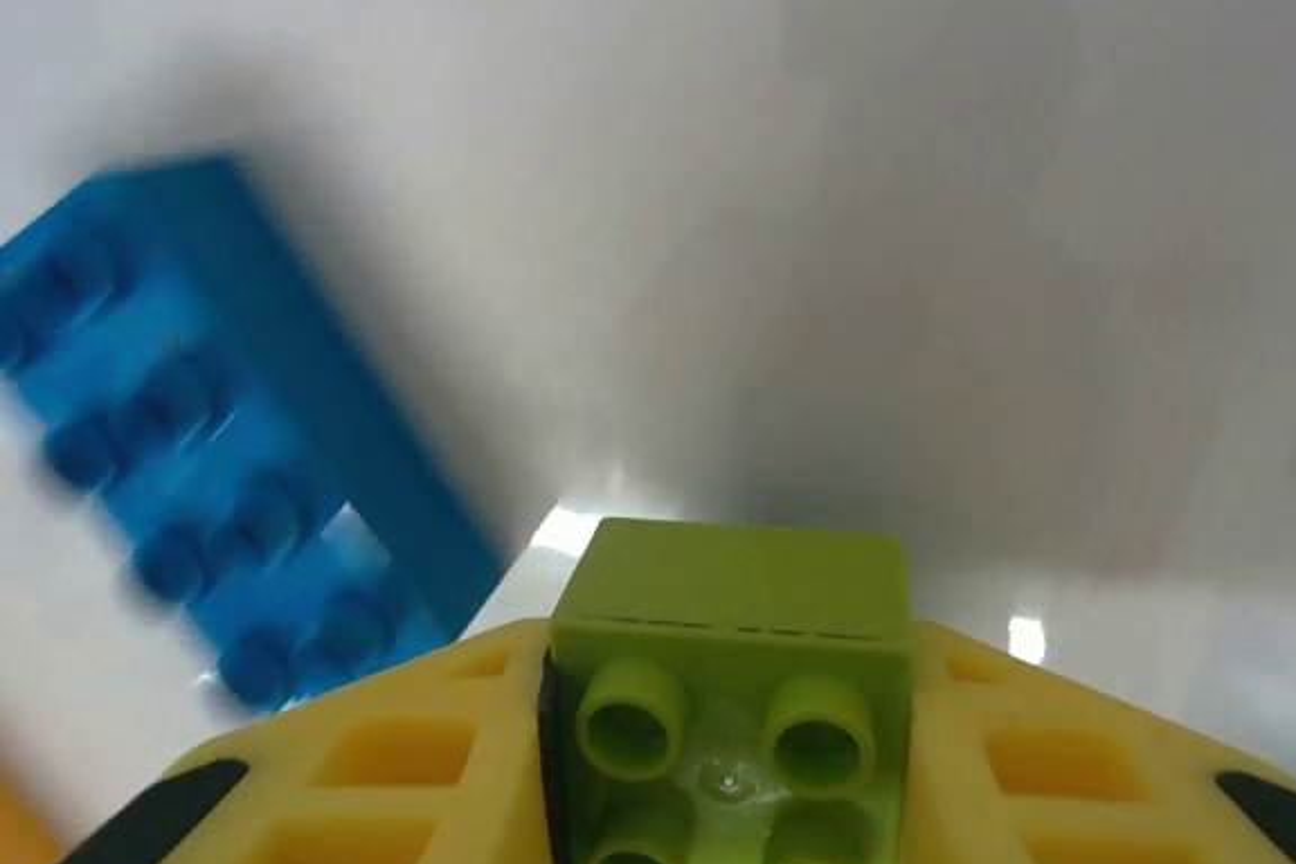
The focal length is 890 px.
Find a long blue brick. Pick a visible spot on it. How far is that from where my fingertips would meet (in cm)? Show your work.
Where the fingertips would meet: at (728, 667), depth ≈ 9.4 cm
Long blue brick: at (205, 419), depth ≈ 9.4 cm
Ahead = object depth − fingertip depth = 9.4 − 9.4 = 0.0 cm
Right of the fingertips ≈ -5.6 cm
Down from the fingertips ≈ -2.6 cm
Total distance = √(ahead² + right² + down²) = √(0.0² + (-5.6)² + (-2.6)²) = 6.2 cm
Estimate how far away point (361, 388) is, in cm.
10.8
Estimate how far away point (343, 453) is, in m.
0.10
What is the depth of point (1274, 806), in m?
0.06
